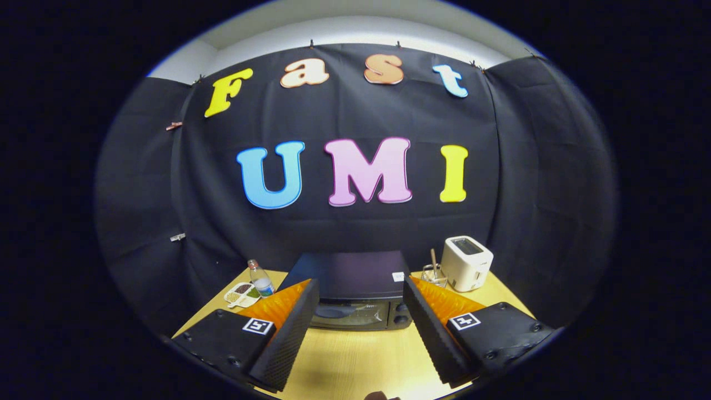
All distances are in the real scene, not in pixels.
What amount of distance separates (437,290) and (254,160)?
3.077ft

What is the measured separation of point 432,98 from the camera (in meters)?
0.755

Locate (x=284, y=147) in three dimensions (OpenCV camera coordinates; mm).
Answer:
(-361, -324, 764)

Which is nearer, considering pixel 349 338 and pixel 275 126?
pixel 349 338

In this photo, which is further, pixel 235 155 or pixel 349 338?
pixel 235 155

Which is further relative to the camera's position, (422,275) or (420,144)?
(420,144)

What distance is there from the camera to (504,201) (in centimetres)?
80.9

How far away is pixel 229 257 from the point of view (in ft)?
2.720

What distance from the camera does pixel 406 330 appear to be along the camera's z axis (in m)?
0.376

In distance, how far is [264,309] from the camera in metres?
0.088

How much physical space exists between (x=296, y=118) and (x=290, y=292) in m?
0.887

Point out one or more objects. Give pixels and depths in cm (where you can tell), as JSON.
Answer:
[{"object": "small plastic bottle", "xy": [260, 279], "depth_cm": 49.4}, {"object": "wooden table", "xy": [355, 361]}, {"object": "white pop-up toaster", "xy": [466, 263], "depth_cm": 48.5}, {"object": "wooden stick", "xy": [433, 257]}, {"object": "dark toaster oven", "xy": [355, 289]}]

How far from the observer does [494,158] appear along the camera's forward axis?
83.3 centimetres

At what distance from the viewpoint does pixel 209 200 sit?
0.726 meters

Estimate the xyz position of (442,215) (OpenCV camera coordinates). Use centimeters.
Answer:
(42.5, 5.0, 87.4)

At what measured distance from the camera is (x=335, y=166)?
0.797 m

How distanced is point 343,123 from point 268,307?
85.8cm

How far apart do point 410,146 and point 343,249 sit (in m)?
0.658
